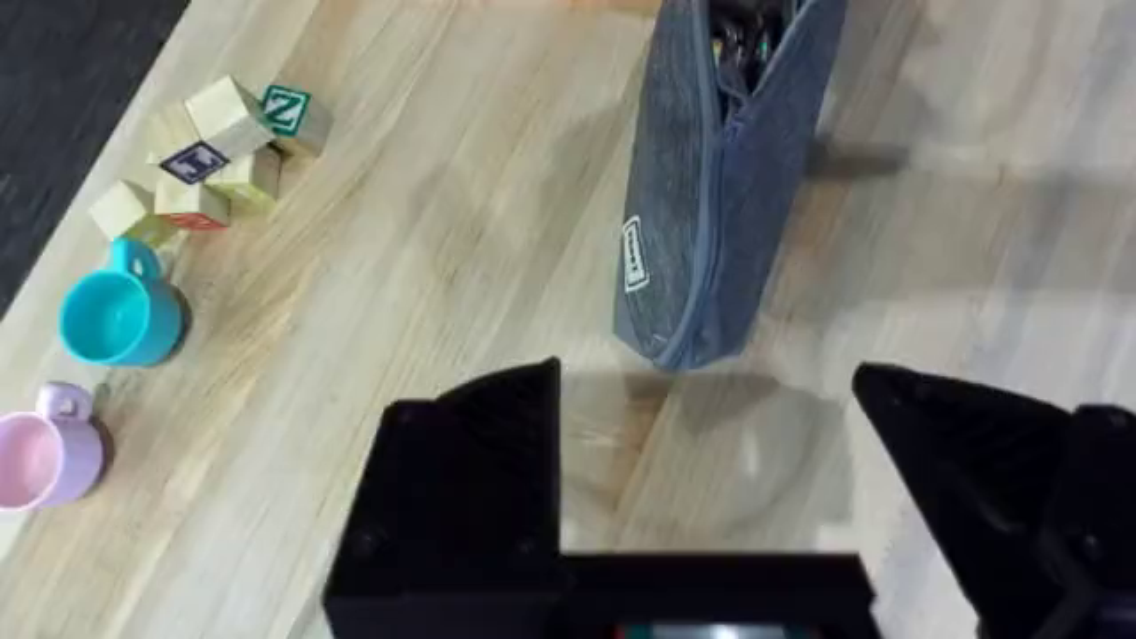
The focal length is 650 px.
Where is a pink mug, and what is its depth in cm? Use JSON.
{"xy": [48, 437], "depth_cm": 36.8}
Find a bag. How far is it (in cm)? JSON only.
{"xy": [723, 135], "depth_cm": 29.5}
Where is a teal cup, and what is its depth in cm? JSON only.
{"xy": [119, 316], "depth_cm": 39.7}
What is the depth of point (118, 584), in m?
0.380
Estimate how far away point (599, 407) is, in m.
0.371
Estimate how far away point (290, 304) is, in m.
0.400
